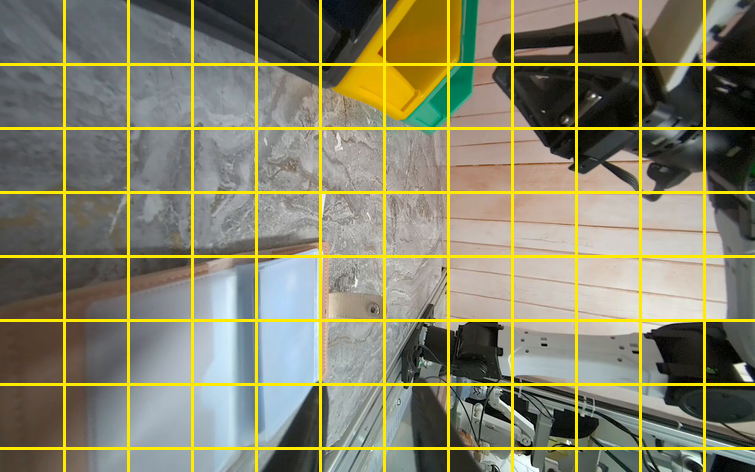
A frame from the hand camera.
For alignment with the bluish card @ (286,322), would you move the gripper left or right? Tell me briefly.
With respect to the fingers, the bluish card @ (286,322) is located on the left.
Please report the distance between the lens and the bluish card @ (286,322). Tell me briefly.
Measured from the camera, the bluish card @ (286,322) is 15.5 centimeters away.
